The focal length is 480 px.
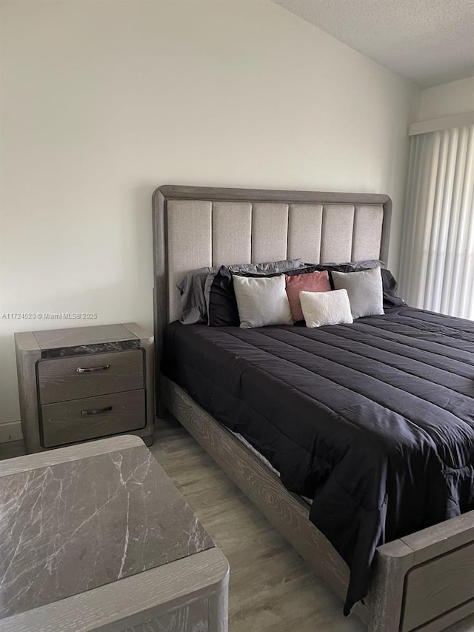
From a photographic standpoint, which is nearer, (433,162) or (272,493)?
(272,493)

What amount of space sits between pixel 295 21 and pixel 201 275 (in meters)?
1.85

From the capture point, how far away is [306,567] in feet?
6.05

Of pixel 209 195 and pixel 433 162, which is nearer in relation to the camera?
pixel 209 195

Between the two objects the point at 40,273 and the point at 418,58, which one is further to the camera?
the point at 418,58

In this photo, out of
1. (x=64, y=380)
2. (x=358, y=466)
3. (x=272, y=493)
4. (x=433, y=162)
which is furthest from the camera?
(x=433, y=162)

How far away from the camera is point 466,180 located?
11.8ft

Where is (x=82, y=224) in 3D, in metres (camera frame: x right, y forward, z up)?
(-0.89, 2.78, 0.53)

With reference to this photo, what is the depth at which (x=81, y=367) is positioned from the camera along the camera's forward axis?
2477 mm

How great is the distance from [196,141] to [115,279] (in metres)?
1.01

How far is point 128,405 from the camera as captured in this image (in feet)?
8.68

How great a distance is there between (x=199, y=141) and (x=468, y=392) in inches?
85.1

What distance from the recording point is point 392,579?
1340 mm

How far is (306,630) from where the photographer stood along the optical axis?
157 cm

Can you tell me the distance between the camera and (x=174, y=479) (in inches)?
94.8

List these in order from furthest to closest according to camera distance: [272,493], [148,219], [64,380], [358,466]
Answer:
[148,219] > [64,380] > [272,493] > [358,466]

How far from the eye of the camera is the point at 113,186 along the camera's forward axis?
2.84 metres

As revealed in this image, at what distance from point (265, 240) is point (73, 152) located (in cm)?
134

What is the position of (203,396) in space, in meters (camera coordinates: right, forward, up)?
(-0.17, 2.47, -0.41)

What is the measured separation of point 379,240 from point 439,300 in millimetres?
684

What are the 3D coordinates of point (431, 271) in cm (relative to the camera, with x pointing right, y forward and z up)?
(159, 394, 36)

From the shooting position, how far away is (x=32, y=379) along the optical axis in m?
2.38

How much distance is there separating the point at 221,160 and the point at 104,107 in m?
0.80
